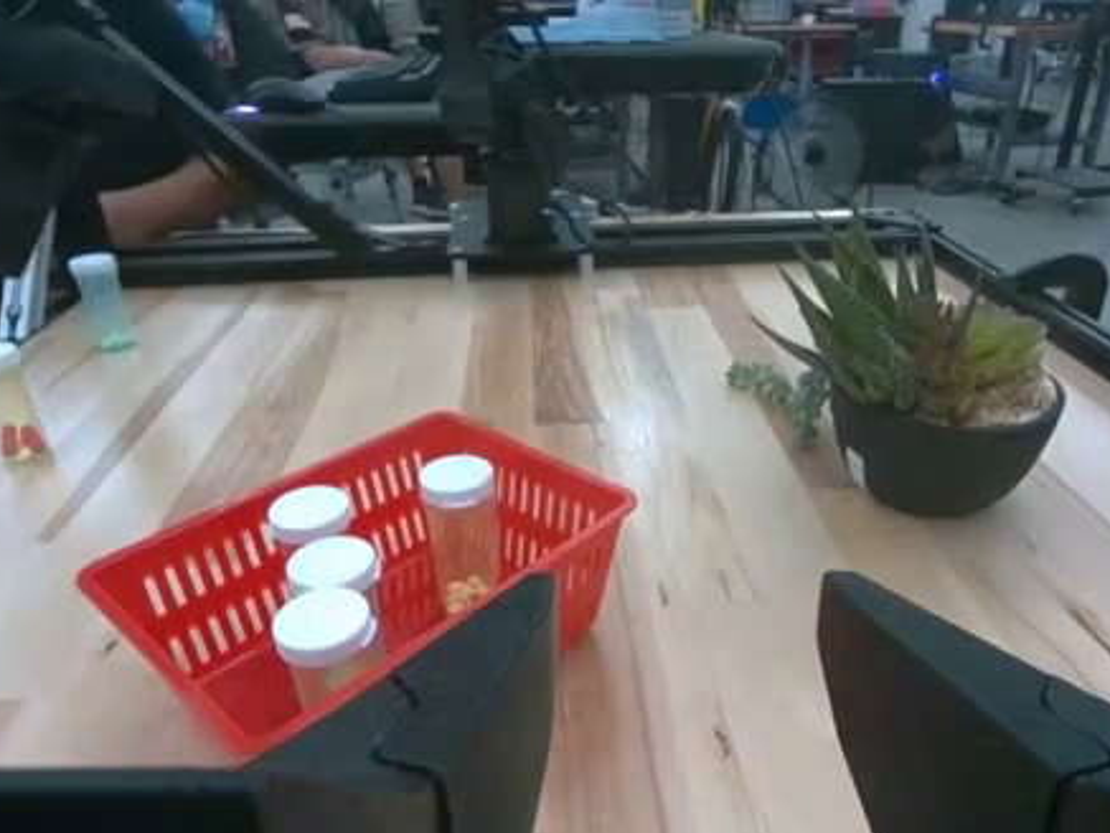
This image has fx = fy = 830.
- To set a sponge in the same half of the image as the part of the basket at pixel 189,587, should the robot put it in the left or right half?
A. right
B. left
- B
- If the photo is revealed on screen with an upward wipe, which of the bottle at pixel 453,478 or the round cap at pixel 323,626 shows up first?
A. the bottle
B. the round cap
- B
